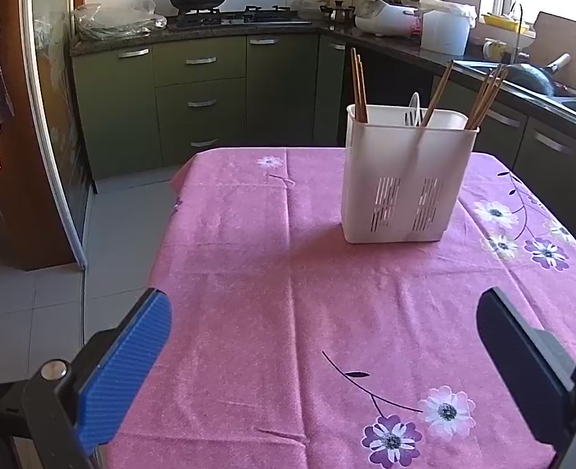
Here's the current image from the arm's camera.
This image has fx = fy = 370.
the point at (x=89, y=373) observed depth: 3.0 inches.
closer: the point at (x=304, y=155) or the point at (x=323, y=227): The point at (x=323, y=227).
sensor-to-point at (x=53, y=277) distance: 52.2 inches.
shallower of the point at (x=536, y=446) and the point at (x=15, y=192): The point at (x=536, y=446).
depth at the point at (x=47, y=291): 49.8 inches.
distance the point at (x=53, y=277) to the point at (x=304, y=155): 50.2 inches.
